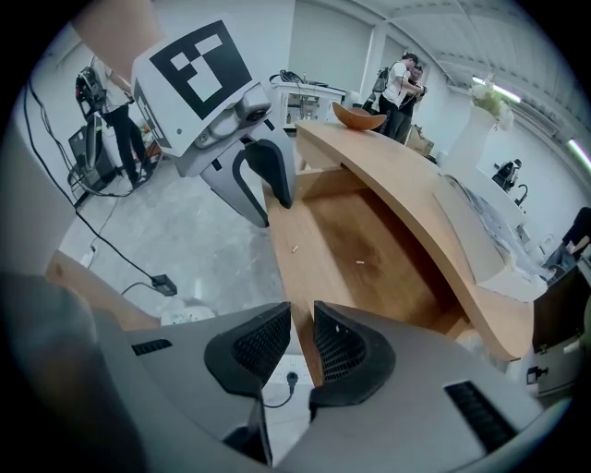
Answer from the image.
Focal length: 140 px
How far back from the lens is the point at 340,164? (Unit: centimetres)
27.0 centimetres.
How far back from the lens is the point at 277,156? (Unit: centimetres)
14.4 centimetres.
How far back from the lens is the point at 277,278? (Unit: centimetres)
54.1 centimetres.
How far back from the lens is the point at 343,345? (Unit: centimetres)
6.7 centimetres.
